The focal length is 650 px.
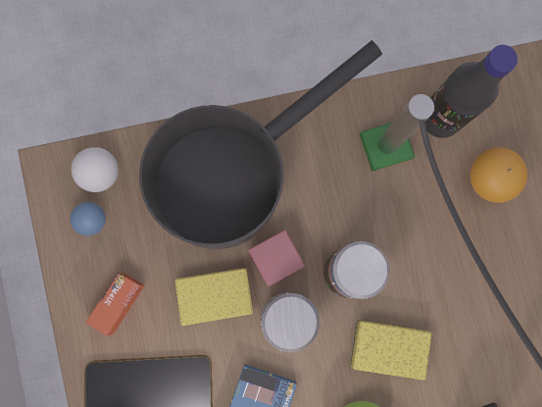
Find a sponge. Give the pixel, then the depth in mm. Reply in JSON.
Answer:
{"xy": [214, 296], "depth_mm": 822}

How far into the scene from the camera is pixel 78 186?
2.844 feet

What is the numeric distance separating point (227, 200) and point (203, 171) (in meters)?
0.05

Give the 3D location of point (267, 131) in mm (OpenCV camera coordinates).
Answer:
(-5, -86, 784)

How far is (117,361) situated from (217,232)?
8.00 inches

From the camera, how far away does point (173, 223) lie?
2.818 ft

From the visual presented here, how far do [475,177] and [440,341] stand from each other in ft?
0.73

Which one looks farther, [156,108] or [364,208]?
[156,108]

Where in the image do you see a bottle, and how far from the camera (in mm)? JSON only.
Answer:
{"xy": [468, 91], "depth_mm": 726}

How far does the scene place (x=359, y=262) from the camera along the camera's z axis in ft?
2.42

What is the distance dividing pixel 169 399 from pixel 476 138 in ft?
1.76

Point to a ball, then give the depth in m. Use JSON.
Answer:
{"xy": [87, 219], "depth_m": 0.819}

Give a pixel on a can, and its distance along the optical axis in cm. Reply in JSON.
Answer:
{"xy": [289, 322], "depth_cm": 72.8}

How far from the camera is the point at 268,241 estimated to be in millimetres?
809

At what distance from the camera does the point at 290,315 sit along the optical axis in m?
0.73

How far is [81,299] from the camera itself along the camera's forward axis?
84.8 cm

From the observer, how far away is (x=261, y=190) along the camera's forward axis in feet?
2.84

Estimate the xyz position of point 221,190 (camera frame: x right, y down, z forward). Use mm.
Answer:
(-64, -17, 866)

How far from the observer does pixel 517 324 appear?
60.3 centimetres
